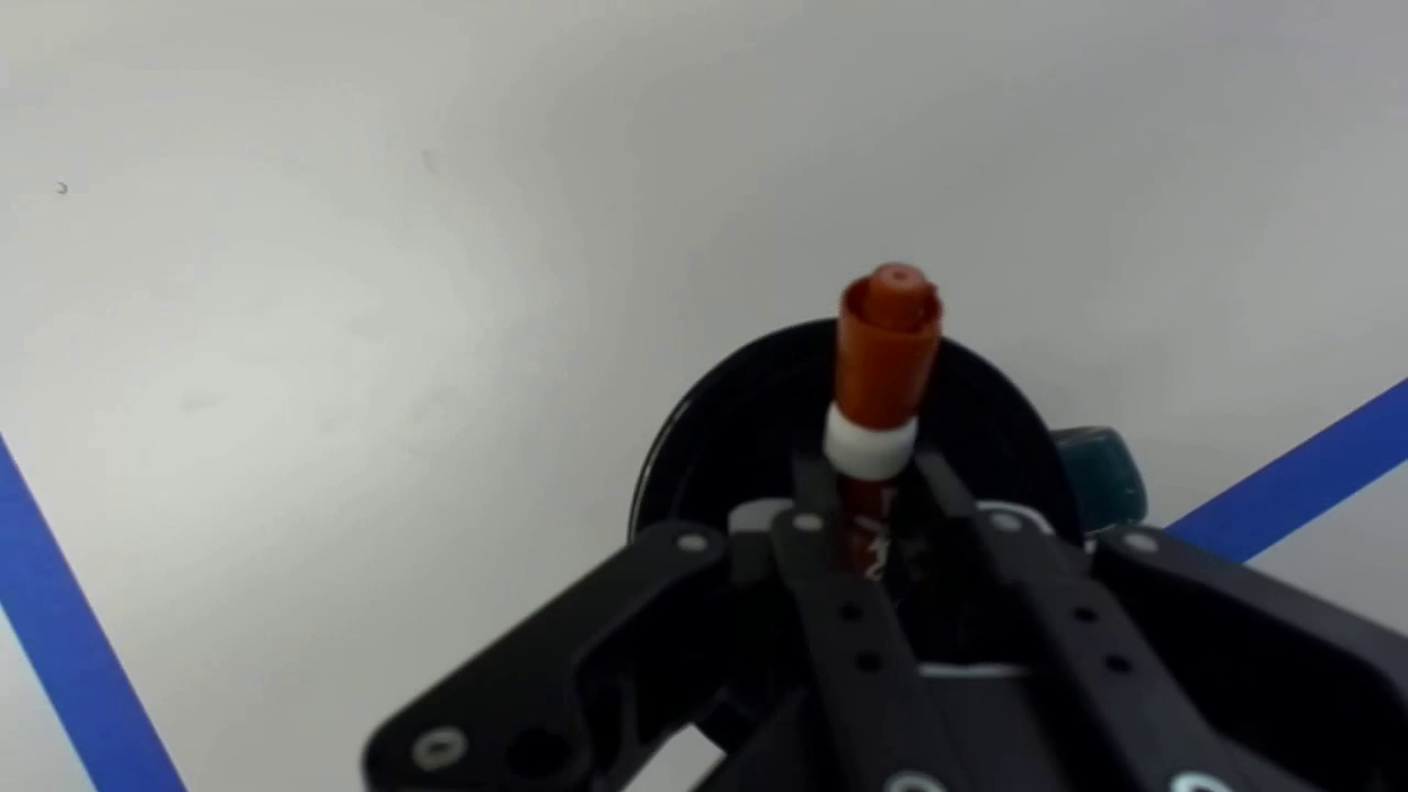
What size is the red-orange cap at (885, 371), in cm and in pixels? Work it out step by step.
True span ≈ 3.0 cm
Edge pixels: (882, 430), (893, 264)
Span in pixels = √((893 - 882)² + (430 - 264)²) = 166 px
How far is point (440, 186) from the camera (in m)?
0.274
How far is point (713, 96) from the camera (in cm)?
28.0
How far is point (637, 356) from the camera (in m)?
0.274
